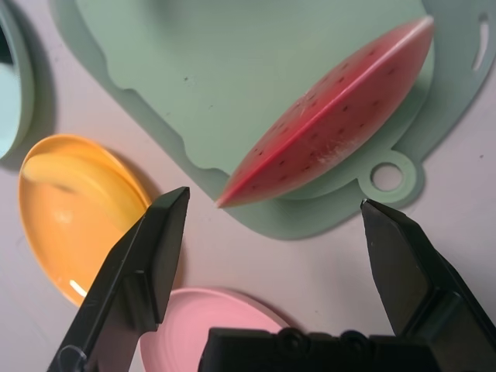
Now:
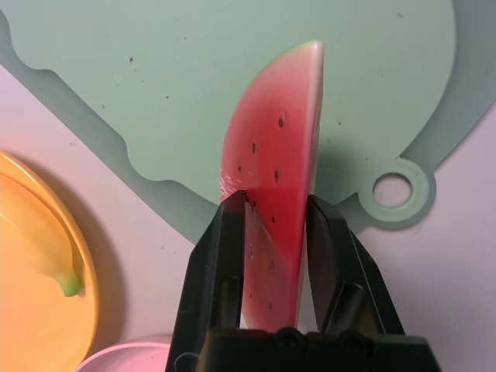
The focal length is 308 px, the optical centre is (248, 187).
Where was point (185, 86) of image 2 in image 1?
[225, 97]
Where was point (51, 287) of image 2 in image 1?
hidden
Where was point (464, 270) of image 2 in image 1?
[450, 244]
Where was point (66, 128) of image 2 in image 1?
[142, 129]
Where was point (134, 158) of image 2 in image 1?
[189, 151]
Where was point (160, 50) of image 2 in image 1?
[206, 70]
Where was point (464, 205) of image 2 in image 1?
[448, 190]
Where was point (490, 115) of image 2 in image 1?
[468, 114]
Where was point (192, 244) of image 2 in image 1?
[232, 217]
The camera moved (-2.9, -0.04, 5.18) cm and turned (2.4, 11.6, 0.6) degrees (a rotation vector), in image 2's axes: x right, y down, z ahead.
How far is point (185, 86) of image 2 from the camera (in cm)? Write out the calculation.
Same point in image 1: (225, 97)
Lens distortion: small
Without the rotation = (225, 97) rotated by (-2.4, -11.6, -0.6) degrees = (160, 108)
Parallax in x = 160 - 185 = -25 px
Pixels from centre = 160 - 248 = -88 px
Depth = (focal length · move right - pixels from centre · move ahead) / parallax = (308 · (-2.9) - (-88) · 5.18) / (-25) = (-893.2 - (-455.84)) / (-25) = -437.36 / (-25) = 17.5 cm
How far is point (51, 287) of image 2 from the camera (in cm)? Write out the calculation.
Same point in image 1: hidden, so can't triangulate
Estimated depth ≈ 23.0 cm
